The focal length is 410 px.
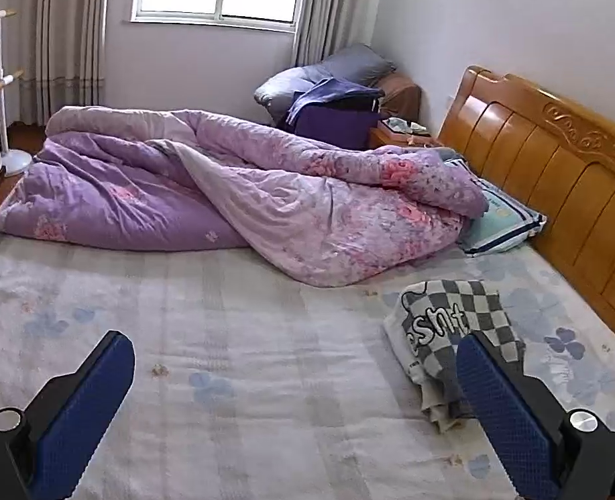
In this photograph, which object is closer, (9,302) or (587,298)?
(9,302)

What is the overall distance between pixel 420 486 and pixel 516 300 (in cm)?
81.4

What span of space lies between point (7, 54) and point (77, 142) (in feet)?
7.521

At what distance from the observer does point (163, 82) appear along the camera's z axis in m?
3.232

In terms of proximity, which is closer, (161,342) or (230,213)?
(161,342)

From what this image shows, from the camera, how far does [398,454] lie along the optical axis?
0.775 meters

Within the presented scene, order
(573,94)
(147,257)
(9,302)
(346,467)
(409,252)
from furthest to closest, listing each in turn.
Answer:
(573,94) > (409,252) > (147,257) > (9,302) > (346,467)

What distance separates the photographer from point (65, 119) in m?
1.498

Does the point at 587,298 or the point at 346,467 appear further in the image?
the point at 587,298

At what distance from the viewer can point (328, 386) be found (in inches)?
35.56

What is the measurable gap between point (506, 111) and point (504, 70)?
316 millimetres

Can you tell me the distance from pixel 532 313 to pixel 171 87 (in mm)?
3282

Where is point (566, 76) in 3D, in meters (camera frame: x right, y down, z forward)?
(1.247, -0.796, 1.538)

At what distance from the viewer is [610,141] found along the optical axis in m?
1.284

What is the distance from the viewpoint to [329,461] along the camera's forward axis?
2.438 feet

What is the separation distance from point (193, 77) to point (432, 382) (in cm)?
329.0

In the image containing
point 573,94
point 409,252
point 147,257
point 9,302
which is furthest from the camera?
point 573,94

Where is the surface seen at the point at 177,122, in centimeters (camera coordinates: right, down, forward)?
(-57.0, -55.4, 167.0)

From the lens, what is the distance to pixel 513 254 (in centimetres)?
154.5

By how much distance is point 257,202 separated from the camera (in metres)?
1.277

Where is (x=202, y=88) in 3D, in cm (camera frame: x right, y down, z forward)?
(-93.5, -142.5, 335.8)

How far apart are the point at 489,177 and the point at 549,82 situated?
1.942 ft

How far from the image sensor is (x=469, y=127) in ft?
6.913
